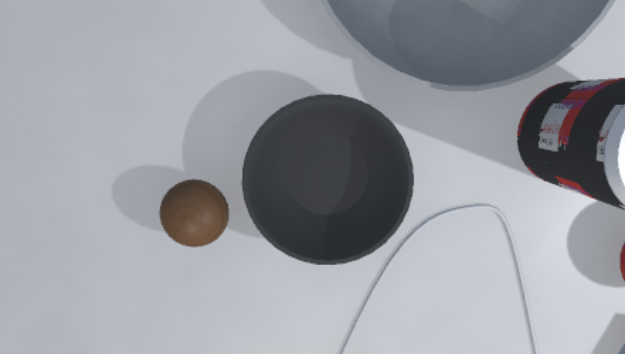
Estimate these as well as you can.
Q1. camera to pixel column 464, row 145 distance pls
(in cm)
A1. 36.9cm

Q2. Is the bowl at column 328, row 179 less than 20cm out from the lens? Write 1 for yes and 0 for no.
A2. 0

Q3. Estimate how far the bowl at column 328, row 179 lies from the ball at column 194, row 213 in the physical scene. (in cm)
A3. 9.0cm

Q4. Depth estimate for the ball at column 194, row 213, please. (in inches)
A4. 13.1in

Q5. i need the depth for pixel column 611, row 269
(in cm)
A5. 37.9cm

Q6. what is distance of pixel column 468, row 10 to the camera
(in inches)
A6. 13.9in

